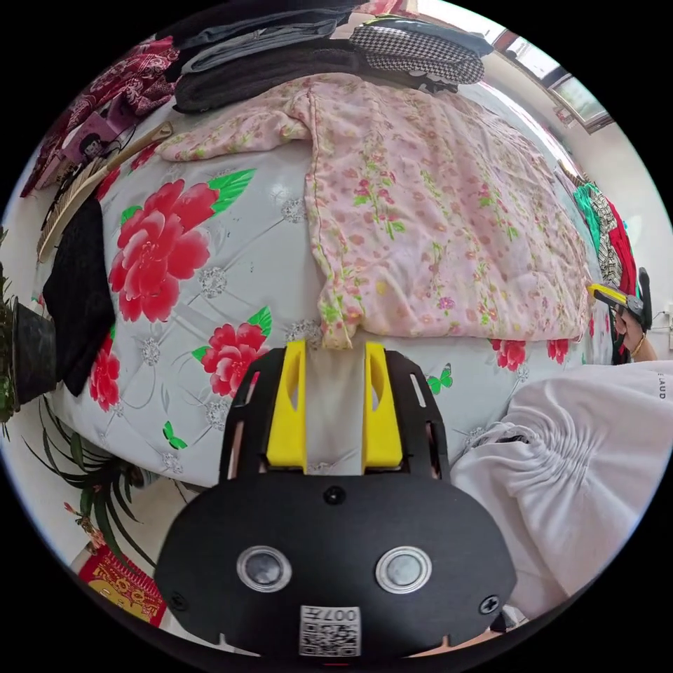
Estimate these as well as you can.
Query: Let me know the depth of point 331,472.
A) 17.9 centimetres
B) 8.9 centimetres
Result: A) 17.9 centimetres
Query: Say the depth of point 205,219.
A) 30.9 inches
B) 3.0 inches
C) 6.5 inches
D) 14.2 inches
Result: C) 6.5 inches
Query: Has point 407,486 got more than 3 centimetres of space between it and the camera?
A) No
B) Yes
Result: B) Yes
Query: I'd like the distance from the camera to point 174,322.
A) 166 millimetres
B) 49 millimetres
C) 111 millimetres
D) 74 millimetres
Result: A) 166 millimetres
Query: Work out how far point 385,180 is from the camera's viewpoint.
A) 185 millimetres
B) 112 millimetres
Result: A) 185 millimetres
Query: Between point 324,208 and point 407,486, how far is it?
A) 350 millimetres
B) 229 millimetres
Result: B) 229 millimetres
